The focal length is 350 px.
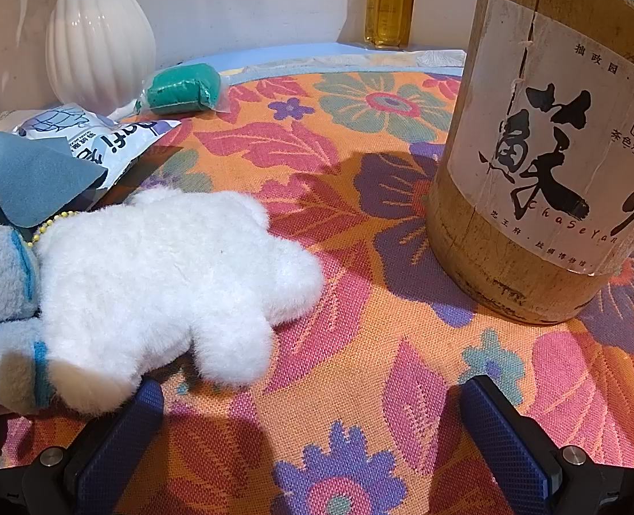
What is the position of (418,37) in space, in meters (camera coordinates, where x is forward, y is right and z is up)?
(0.369, 0.127, 0.277)

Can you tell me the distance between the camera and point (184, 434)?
0.096 meters

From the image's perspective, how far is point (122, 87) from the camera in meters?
0.216

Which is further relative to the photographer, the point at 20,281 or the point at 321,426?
the point at 321,426

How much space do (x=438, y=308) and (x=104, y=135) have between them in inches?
6.91

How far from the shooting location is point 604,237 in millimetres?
83

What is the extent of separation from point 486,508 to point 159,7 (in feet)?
1.481

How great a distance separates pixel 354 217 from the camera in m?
0.156

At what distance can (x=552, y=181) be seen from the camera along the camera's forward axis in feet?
0.271

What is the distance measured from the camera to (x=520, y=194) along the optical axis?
93mm

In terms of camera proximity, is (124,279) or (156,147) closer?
(124,279)

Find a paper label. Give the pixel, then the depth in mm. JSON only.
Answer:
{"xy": [570, 148], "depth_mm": 73}

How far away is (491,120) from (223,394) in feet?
0.393

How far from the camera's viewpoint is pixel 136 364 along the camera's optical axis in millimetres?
82

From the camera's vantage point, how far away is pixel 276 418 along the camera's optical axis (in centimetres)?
10.1

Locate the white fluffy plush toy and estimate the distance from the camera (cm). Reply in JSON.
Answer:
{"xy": [168, 285], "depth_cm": 9.0}

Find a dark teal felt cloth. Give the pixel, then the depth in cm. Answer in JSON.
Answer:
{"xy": [14, 176], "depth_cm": 9.0}

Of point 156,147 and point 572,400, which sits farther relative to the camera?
point 156,147

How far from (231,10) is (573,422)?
429 mm

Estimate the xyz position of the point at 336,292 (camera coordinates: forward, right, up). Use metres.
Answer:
(0.131, 0.007, -0.013)

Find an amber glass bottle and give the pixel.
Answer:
[389,10]
